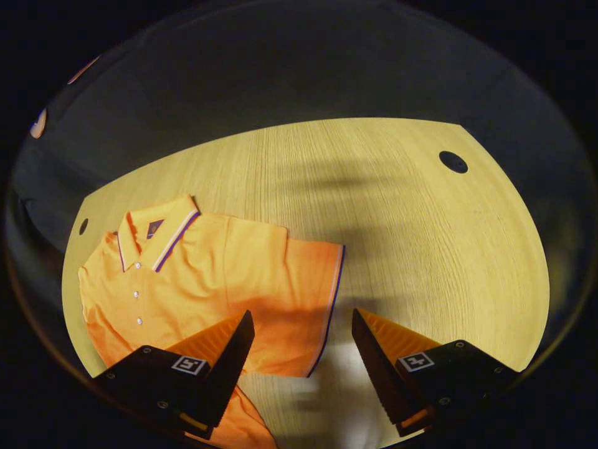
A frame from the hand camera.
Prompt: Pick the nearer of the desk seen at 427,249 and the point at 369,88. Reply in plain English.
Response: For the desk seen at 427,249 versus the point at 369,88, closer to the camera is the desk seen at 427,249.

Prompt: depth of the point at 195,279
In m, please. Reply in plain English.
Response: The point at 195,279 appears at a camera distance of 0.188 meters.

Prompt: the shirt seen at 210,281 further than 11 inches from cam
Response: No.

